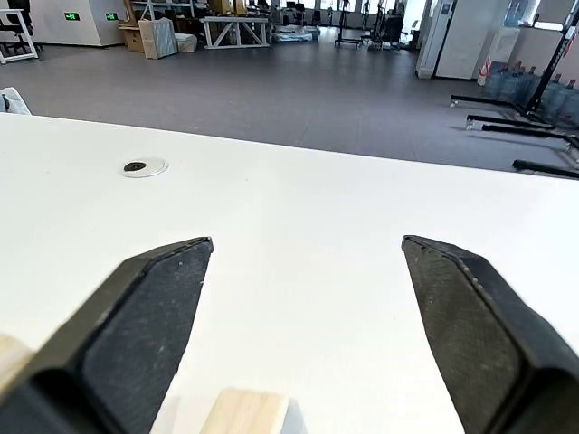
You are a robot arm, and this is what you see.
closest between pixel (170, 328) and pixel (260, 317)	pixel (170, 328)
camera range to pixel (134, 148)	42.5 centimetres
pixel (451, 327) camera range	7.0 centimetres
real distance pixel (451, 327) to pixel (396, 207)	28.4 centimetres
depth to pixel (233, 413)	15.9 centimetres
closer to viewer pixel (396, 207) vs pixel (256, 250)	pixel (256, 250)
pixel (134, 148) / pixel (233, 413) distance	41.4 centimetres
